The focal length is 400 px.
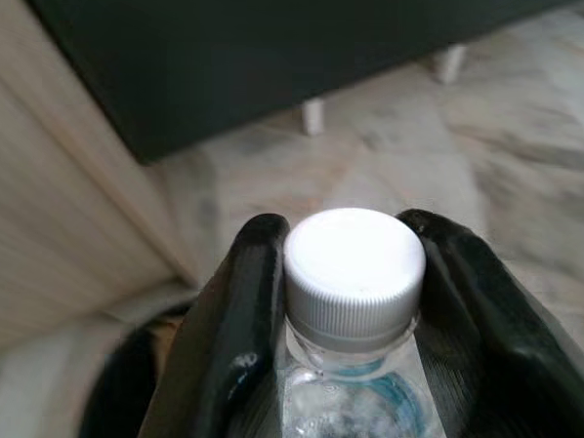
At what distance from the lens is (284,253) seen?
0.079 meters

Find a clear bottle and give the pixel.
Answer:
[355, 371]

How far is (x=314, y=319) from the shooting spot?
0.247 feet

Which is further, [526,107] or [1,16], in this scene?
[526,107]

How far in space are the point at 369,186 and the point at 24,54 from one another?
27.16 inches

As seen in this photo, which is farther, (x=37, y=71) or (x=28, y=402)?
(x=28, y=402)

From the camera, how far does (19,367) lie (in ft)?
2.759

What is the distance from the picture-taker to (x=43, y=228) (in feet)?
1.560

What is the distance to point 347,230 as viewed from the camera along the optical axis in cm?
8.5

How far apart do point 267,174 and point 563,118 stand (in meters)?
0.732

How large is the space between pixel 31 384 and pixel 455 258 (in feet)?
3.311

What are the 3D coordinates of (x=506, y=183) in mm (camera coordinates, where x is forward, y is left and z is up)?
(886, -483, 80)

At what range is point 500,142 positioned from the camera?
0.929 meters

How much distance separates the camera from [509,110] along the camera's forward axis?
3.173 ft

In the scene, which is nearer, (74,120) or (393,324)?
(393,324)

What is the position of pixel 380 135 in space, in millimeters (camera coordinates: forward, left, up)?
(961, -215, 206)

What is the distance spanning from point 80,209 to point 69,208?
0.040 ft

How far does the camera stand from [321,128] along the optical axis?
0.975 m
